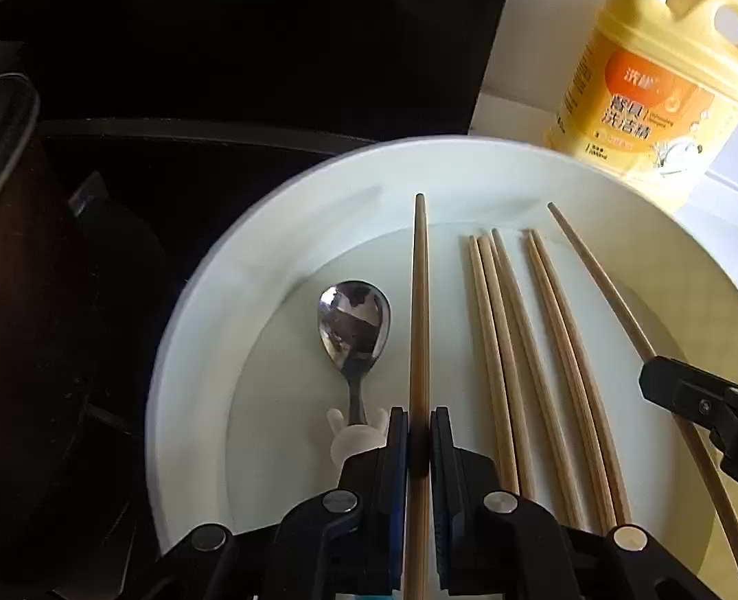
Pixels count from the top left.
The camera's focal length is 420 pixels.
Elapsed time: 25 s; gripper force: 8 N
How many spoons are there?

There is one spoon.

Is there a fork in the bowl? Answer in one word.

No

What's the range from the camera to the white bowl at <198, 336>? Round it.

Approximately 0.15 meters.

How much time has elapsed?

25 seconds

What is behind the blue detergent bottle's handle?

The detergent bottle is yellow, not blue, and a pale surface is behind it.

